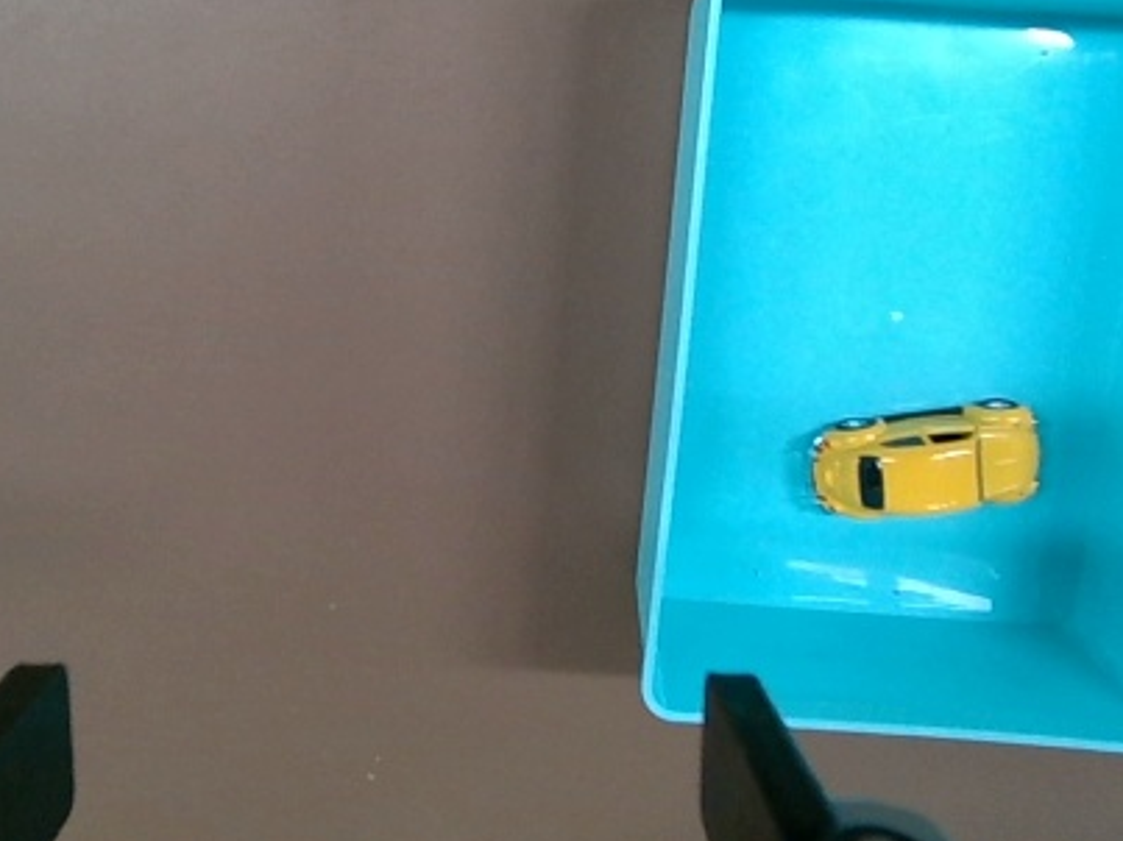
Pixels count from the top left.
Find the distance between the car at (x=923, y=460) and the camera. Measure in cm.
49.1
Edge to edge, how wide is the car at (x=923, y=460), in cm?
4.6
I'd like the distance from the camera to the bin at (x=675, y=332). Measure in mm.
443
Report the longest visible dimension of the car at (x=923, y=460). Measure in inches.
4.1
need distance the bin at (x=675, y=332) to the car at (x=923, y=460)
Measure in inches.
5.7
